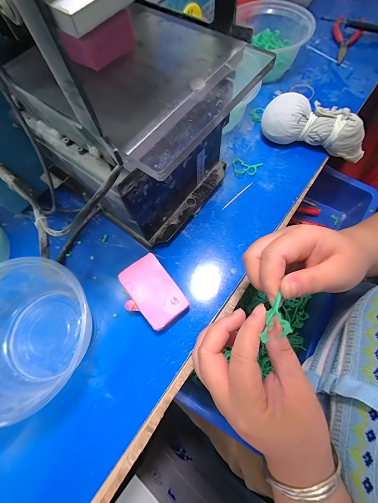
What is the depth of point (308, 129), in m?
0.280
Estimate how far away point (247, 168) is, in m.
0.311
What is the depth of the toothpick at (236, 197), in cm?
30.0
